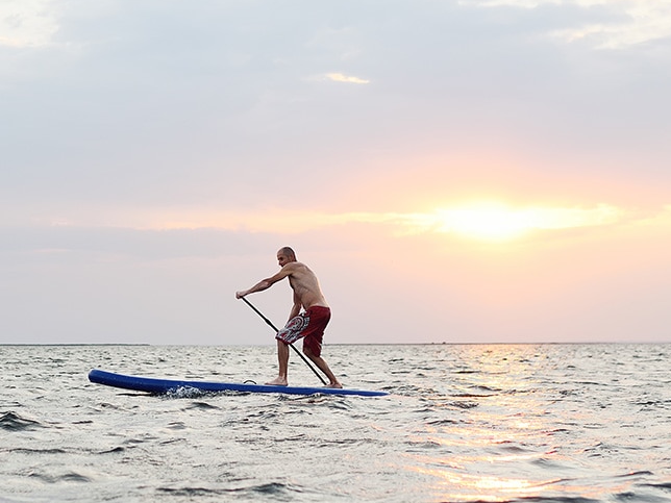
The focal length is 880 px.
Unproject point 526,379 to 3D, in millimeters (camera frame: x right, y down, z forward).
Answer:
(4556, 3056, 21039)

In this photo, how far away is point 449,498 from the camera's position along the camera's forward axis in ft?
17.7

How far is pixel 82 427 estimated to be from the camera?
29.1 feet

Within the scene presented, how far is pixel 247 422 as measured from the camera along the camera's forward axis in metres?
9.46

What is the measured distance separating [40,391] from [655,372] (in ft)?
57.2

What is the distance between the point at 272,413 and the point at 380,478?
14.3 feet

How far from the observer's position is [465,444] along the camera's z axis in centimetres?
805

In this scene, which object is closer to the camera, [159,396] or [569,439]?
[569,439]

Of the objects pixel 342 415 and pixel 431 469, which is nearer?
pixel 431 469

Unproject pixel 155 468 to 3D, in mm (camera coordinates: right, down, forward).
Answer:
(-1305, 1574, 6406)

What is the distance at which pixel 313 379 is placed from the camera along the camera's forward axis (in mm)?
19696

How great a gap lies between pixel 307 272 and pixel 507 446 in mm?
6077

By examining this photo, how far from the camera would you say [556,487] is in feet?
18.9

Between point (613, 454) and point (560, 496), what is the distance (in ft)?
7.18

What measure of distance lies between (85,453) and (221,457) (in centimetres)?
111

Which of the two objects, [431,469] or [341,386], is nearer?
[431,469]

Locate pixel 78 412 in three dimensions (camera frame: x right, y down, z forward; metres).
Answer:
(-3.03, 1.91, 10.43)

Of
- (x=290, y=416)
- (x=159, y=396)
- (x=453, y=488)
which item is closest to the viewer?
(x=453, y=488)

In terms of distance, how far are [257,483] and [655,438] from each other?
4570 millimetres

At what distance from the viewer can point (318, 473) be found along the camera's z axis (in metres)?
6.23

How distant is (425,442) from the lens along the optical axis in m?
8.09

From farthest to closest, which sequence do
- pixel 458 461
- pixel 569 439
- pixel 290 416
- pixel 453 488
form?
1. pixel 290 416
2. pixel 569 439
3. pixel 458 461
4. pixel 453 488

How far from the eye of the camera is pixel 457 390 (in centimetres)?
1601
